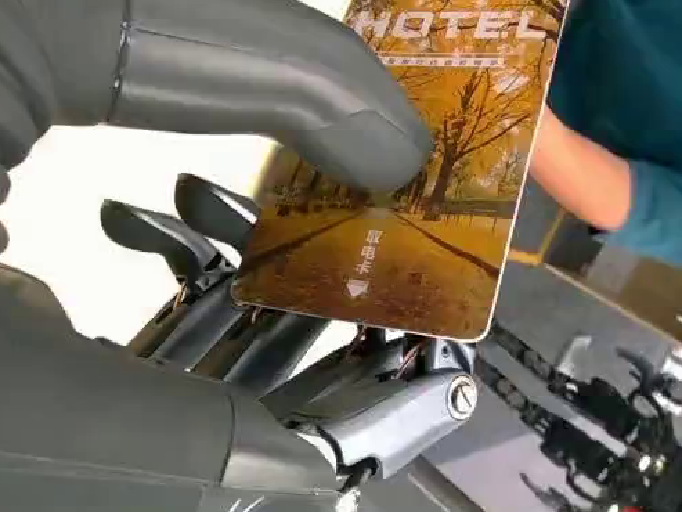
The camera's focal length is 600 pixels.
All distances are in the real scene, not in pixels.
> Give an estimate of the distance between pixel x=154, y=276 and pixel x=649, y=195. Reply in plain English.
Looks like 51.8 cm.
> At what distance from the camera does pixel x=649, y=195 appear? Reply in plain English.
Close to 62.2 cm.
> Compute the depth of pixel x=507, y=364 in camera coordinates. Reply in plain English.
249.2 cm.
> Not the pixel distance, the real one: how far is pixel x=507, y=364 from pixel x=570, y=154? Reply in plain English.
I'd say 205.7 cm.
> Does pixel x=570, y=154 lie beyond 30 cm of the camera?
yes
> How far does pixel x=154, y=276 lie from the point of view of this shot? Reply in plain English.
Pixel x=154, y=276 sits about 38.3 cm away.
